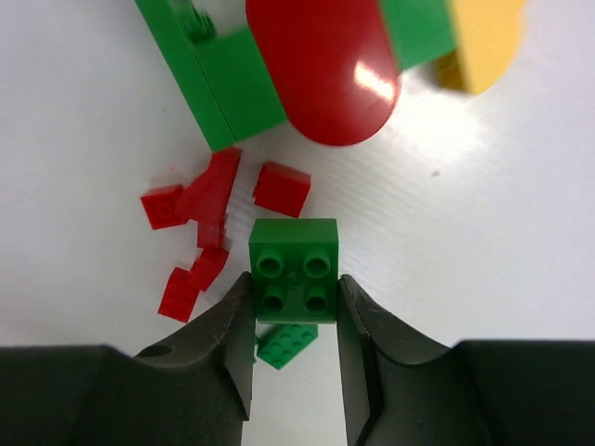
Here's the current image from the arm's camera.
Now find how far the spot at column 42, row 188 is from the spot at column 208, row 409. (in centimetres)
about 15.0 centimetres

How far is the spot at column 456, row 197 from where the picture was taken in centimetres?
about 16.4 centimetres

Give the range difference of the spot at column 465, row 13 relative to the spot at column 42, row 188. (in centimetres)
about -5.6 centimetres

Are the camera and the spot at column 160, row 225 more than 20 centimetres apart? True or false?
false

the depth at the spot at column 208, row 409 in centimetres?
about 6.4 centimetres

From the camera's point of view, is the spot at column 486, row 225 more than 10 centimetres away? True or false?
true

